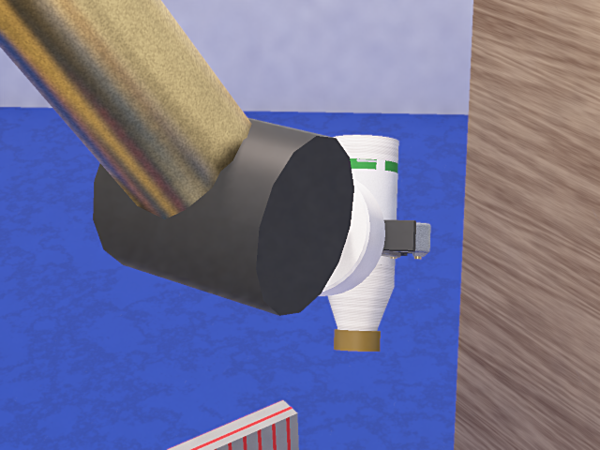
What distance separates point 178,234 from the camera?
1.494 ft

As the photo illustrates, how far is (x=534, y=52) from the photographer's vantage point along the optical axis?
1.596 metres

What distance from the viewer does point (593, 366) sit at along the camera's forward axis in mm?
1682

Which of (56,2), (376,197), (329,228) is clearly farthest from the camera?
(376,197)

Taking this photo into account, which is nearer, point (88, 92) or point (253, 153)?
point (88, 92)

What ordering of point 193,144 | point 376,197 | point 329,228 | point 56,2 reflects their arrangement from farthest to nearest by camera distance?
1. point 376,197
2. point 329,228
3. point 193,144
4. point 56,2

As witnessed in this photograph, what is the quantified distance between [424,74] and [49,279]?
144.0 cm

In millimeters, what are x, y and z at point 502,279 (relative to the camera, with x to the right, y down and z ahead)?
(313, 85, 1806)

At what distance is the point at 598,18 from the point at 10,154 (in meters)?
2.507

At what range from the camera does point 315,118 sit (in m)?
3.806

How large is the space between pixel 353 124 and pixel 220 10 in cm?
55.8

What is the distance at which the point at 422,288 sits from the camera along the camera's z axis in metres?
2.877

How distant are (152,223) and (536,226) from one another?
1302 mm

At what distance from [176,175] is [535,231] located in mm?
1323

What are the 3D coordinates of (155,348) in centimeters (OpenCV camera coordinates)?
(-33.3, 28.4, 268.5)

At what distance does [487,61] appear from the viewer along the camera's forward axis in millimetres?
1684

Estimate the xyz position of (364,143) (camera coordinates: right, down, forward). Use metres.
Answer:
(0.041, -0.051, 0.741)

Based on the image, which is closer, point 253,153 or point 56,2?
point 56,2

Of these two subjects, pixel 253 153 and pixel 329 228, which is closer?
pixel 253 153

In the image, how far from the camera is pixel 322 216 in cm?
47.4

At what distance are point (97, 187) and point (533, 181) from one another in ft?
4.181

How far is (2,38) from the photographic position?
0.408 m

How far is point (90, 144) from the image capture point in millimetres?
440
